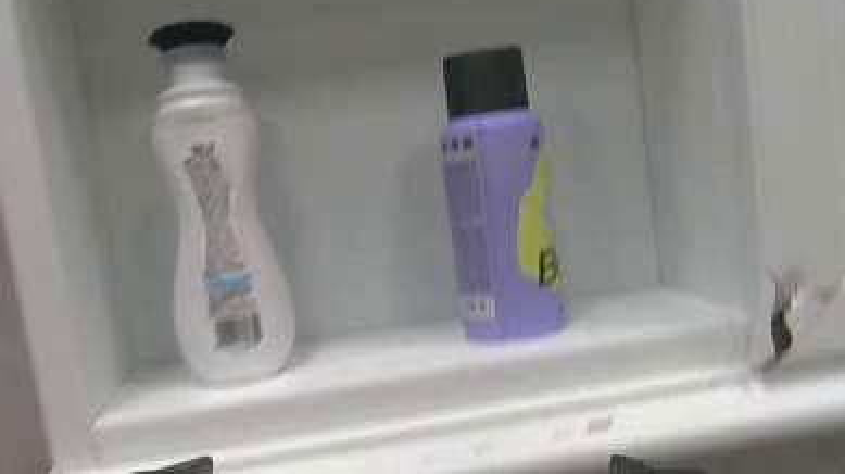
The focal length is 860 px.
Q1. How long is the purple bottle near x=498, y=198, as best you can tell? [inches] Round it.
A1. 5 in

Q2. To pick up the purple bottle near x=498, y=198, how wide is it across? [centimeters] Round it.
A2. 4 cm

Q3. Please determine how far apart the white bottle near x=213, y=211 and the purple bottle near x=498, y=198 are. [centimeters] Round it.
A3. 11 cm

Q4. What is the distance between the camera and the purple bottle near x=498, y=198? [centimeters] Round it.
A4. 34 cm

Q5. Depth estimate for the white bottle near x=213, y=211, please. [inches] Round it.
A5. 13 in

